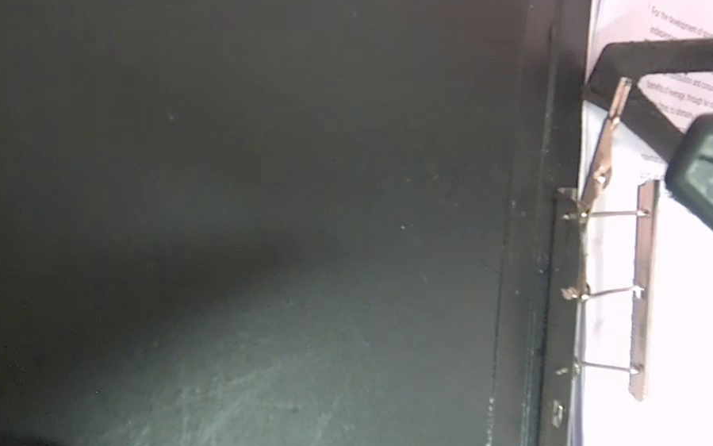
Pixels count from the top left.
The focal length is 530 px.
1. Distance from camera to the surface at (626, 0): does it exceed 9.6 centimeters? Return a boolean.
true
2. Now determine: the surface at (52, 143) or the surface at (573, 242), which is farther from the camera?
the surface at (573, 242)
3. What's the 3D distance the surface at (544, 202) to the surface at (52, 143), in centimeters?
roughly 13.9 centimeters
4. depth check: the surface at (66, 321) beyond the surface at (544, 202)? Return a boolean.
false
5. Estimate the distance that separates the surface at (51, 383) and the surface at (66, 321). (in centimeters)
roughly 1.0 centimeters
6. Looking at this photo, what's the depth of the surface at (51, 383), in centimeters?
roughly 9.1 centimeters
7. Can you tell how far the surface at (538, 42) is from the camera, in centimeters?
roughly 16.5 centimeters
